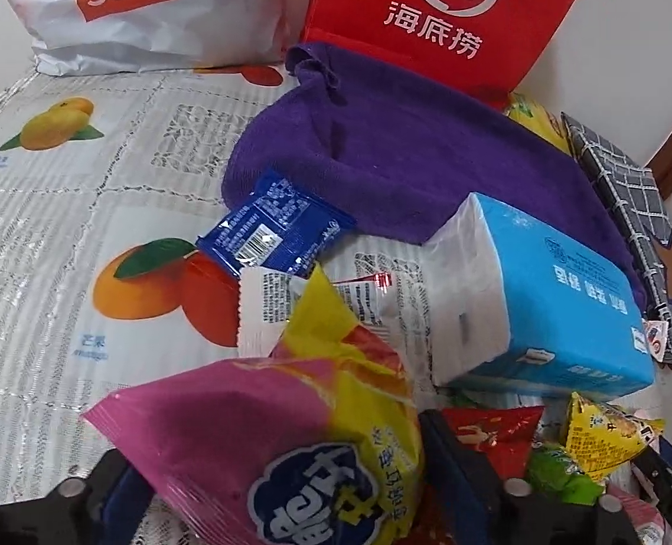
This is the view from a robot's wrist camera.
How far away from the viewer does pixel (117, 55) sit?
roughly 9.3 inches
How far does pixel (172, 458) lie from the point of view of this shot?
roughly 2.6 inches
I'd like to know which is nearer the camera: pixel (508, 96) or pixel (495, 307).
pixel (495, 307)
